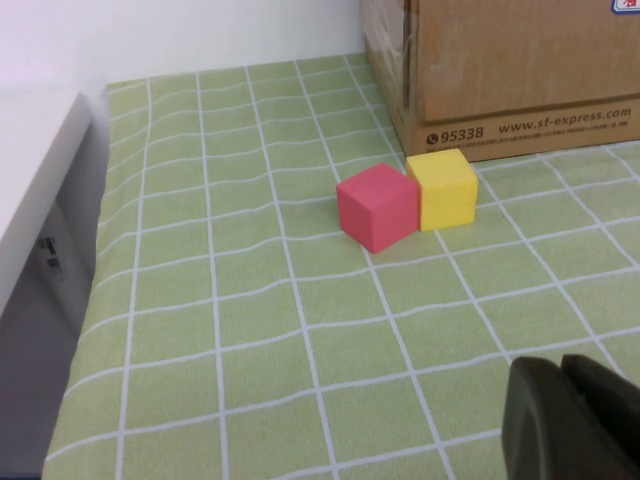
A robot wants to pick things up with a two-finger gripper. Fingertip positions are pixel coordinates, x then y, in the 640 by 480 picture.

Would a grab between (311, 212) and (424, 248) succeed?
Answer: Yes

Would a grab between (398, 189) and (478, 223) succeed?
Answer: No

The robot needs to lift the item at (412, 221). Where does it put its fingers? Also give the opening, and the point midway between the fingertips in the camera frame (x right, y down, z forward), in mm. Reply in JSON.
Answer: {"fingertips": [[323, 208], [423, 243]], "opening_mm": 76, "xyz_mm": [35, -15, 389]}

